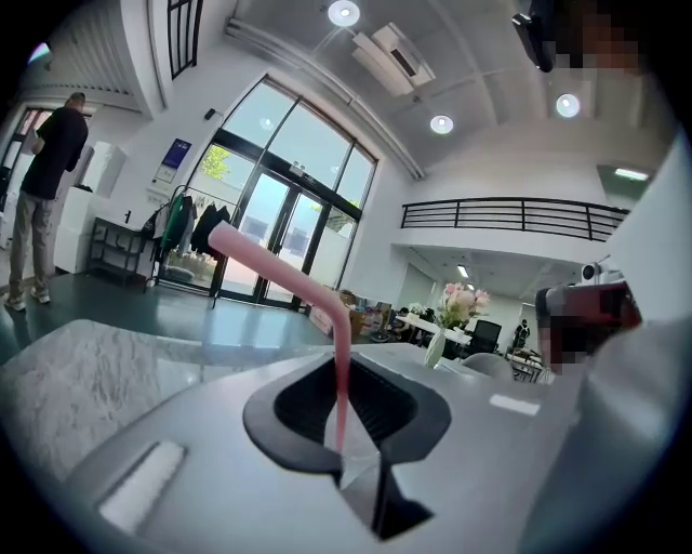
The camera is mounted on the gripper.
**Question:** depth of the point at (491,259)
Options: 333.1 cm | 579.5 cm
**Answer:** 333.1 cm

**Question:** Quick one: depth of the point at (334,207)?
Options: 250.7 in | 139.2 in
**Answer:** 139.2 in

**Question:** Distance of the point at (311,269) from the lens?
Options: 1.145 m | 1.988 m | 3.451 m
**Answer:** 3.451 m

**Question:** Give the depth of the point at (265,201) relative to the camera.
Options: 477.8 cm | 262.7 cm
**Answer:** 262.7 cm

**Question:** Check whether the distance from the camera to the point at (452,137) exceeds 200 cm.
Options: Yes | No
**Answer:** Yes

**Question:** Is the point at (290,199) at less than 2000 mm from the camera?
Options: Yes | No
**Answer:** No

